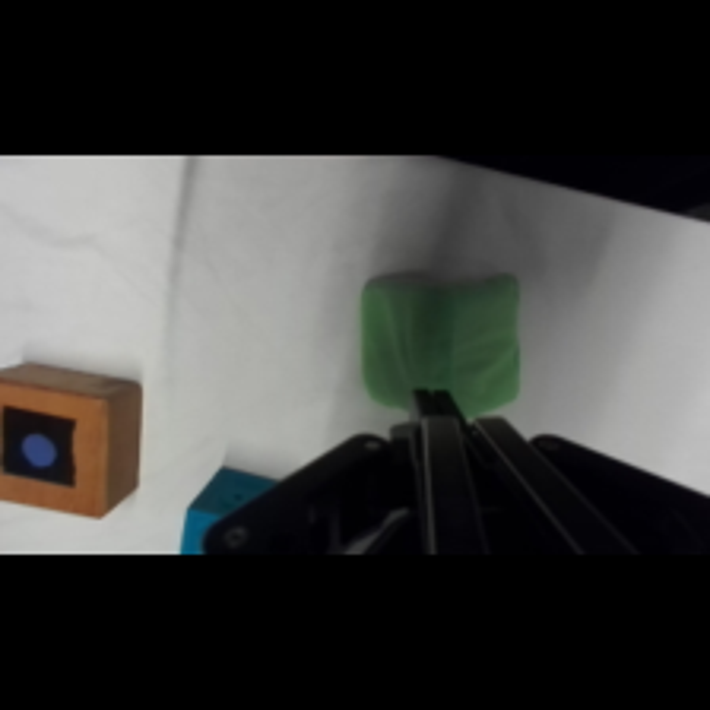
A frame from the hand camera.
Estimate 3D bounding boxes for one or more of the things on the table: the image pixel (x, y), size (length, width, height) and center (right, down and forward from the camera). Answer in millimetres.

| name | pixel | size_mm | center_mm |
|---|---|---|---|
| green cloth | [416, 334] | [93, 80, 42] | [51, -7, 234] |

